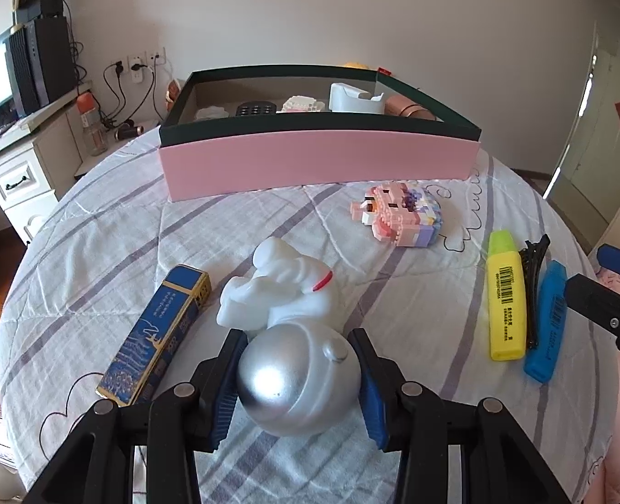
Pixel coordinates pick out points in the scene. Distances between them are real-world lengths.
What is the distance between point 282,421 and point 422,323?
0.308ft

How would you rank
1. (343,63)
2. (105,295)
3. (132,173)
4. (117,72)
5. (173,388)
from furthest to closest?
(343,63)
(117,72)
(132,173)
(105,295)
(173,388)

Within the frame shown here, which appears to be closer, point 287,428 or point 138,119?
point 287,428

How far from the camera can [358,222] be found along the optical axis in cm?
19.0

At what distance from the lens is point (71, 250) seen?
0.147 metres

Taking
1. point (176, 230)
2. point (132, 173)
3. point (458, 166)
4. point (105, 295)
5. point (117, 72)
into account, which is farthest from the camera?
point (117, 72)

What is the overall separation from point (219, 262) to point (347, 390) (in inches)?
4.16

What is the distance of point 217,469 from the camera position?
0.080 m

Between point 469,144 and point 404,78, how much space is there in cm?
136.2

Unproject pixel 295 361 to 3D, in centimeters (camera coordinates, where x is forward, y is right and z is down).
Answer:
(7.6, -0.4, 3.1)

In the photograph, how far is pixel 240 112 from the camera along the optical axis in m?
0.275

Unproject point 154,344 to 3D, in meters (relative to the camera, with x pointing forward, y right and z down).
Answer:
(0.103, -0.067, 0.040)

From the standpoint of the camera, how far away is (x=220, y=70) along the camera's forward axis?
0.314 meters

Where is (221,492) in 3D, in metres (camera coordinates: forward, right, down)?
(0.074, -0.032, 0.091)

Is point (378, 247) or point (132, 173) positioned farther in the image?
point (132, 173)

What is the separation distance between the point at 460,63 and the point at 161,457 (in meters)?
1.888

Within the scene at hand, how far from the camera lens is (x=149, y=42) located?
793mm

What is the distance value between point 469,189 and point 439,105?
4.27 inches

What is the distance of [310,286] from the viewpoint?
0.098 metres

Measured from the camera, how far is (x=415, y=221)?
0.167 m

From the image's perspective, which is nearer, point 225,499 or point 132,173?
point 225,499

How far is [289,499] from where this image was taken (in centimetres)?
7.5

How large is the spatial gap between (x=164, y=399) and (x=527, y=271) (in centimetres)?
21.3
